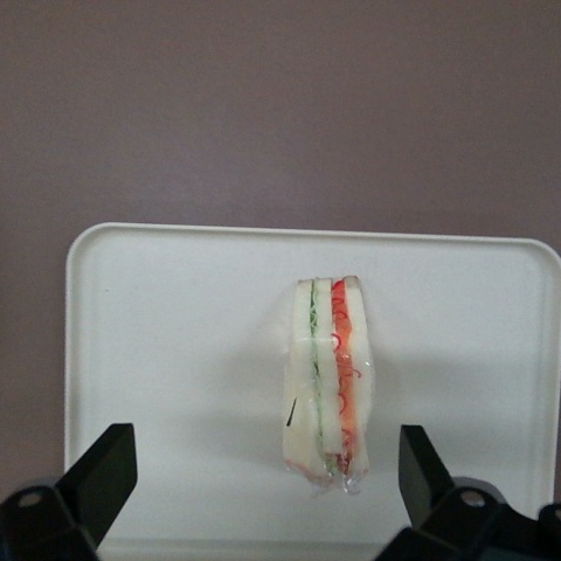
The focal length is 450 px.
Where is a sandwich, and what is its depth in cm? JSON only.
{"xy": [330, 381], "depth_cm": 29.7}
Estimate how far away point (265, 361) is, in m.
0.35
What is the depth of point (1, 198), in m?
0.34
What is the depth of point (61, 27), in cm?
34.0
